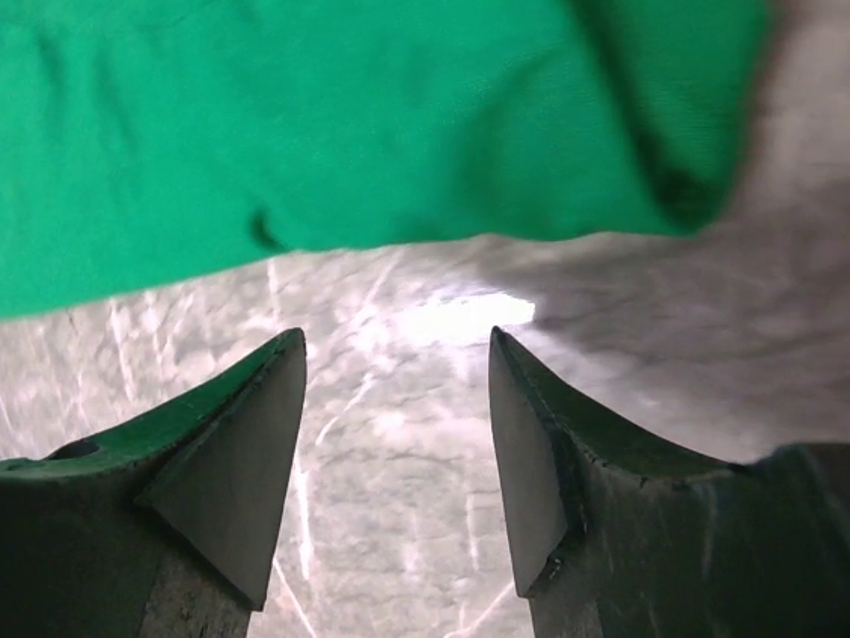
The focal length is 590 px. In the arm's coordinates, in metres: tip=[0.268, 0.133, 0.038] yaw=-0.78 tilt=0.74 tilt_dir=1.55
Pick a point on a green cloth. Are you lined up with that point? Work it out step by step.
Green cloth: pixel (178, 95)
Spot straight below the gripper: (448, 309)
Error right in the picture ≈ -0.092 m
Error up in the picture ≈ 0.056 m
Picture right, in the arm's axes = (cos(yaw), sin(yaw)) = (cos(-0.78), sin(-0.78)) = (0.711, -0.703)
Picture up, in the arm's axes = (-sin(yaw), cos(yaw)) = (0.703, 0.711)
Move = error right × picture right + error up × picture up = -0.092 × (0.711, -0.703) + 0.056 × (0.703, 0.711) = (-0.026, 0.104) m
New position = tip + move = (0.268, 0.133) + (-0.026, 0.104) = (0.242, 0.237) m
Distance to move = √((-0.026)² + 0.104²) = 0.107 m
Lined up (within 0.02 m)? 0.107 ≥ 0.02, so no
